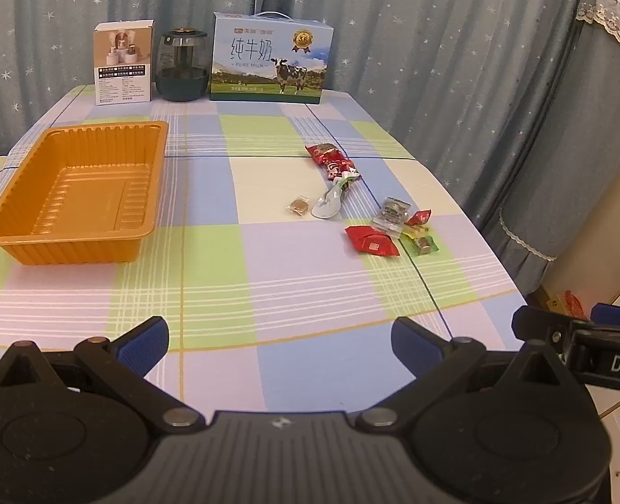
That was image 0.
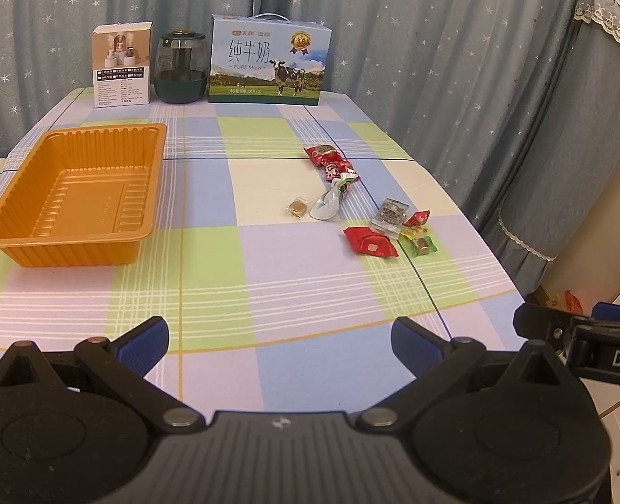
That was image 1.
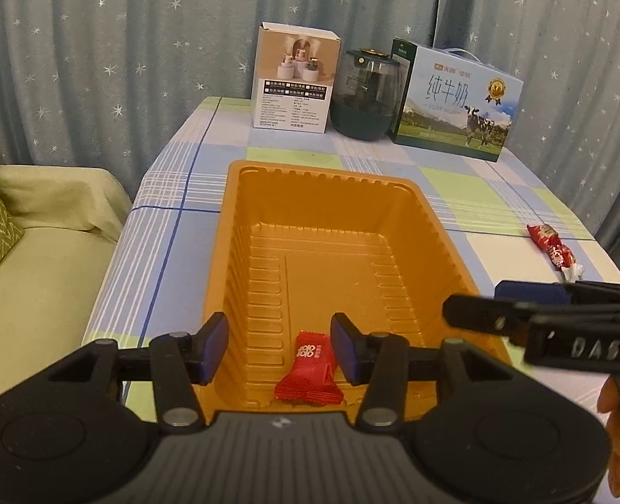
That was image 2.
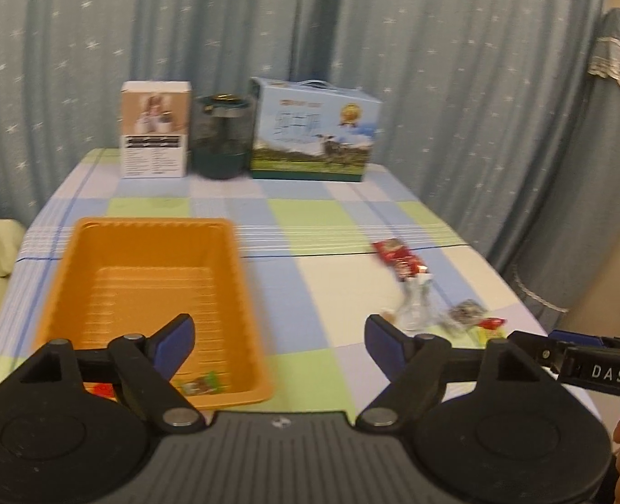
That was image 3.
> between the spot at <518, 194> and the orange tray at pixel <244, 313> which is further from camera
spot at <518, 194>
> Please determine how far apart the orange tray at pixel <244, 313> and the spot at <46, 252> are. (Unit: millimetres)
331
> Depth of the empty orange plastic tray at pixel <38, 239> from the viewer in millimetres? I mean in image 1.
259
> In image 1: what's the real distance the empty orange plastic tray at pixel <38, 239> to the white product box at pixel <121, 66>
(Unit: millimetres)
522
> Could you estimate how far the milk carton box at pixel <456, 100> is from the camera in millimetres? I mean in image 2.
578
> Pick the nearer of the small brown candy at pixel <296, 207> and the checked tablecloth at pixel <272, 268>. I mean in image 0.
checked tablecloth
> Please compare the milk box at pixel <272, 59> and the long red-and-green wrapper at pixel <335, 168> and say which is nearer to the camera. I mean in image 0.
long red-and-green wrapper
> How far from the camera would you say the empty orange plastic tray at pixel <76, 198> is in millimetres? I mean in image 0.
395
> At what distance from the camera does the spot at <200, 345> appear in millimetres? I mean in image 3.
351
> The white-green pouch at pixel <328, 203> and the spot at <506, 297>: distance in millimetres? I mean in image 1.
296
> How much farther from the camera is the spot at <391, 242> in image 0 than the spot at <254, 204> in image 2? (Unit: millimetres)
73
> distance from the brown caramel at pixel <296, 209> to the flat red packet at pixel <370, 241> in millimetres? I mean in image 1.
111
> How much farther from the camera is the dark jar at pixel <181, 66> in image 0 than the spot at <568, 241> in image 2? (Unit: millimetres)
143
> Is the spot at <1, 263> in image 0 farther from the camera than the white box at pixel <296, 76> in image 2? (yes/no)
no
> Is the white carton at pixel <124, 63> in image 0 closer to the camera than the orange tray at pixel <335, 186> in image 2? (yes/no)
no
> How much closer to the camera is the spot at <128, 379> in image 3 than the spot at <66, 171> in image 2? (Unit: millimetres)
620
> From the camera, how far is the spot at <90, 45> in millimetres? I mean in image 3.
576
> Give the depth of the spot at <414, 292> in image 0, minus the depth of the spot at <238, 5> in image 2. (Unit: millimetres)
-190
